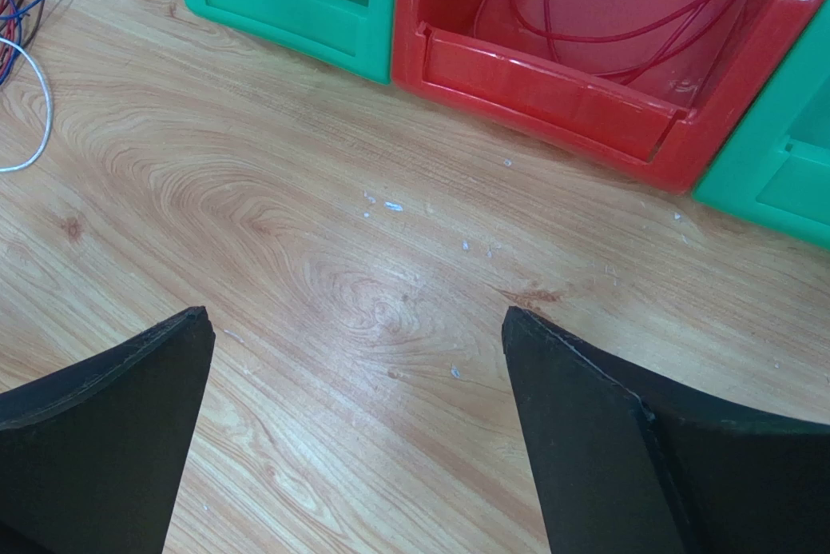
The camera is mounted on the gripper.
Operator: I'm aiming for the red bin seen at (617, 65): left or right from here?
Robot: right
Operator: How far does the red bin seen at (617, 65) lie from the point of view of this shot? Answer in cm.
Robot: about 21.1 cm
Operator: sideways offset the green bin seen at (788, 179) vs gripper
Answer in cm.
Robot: right 13.0 cm
